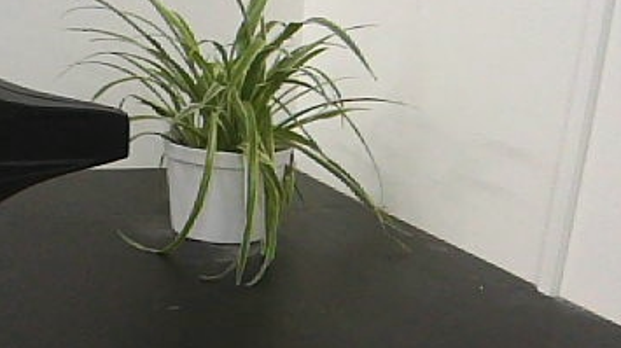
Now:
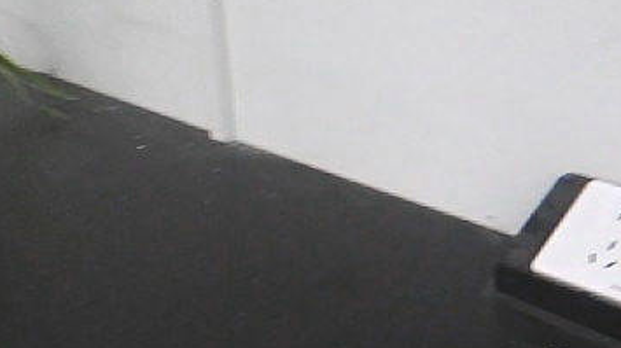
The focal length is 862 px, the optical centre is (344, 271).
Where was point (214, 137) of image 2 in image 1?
[540, 290]
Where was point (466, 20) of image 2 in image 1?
out of view
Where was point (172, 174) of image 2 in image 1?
[515, 316]
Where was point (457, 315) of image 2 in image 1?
out of view
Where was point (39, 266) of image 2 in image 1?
out of view
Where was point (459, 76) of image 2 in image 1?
out of view
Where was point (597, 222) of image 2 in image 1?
out of view
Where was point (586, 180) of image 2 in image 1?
out of view
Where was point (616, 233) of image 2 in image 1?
out of view
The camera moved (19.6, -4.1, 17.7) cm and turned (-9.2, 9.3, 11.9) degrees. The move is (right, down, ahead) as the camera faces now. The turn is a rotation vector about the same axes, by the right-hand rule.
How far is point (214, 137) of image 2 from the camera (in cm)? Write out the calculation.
Same point in image 1: (540, 290)
Lens distortion: small
Corrected for the turn = (540, 290) rotated by (9.2, -9.3, -11.9) degrees = (384, 126)
Disparity in x = 384 - 214 = 170 px
Pixels from centre = 384 - 344 = 40 px
Depth = (focal length * move right - pixels from centre * move ahead) / disparity = (862 * 19.6 - 40 * 17.7) / 170 = (16895.2 - 708) / 170 = 16187.2 / 170 = 95.2 cm
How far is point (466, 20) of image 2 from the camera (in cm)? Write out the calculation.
Same point in image 1: out of view, so can't triangulate
Depth: about 67.6 cm
